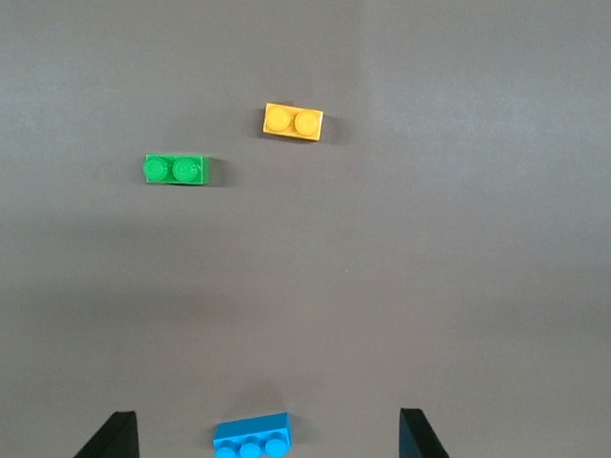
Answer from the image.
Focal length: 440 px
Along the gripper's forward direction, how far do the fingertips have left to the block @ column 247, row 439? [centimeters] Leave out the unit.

37.2

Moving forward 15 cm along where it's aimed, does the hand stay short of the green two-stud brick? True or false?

True.

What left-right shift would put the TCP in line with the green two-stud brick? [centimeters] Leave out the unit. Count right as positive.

-13.7

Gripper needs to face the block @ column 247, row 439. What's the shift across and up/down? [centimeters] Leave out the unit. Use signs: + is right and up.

(-5.4, -20.8)

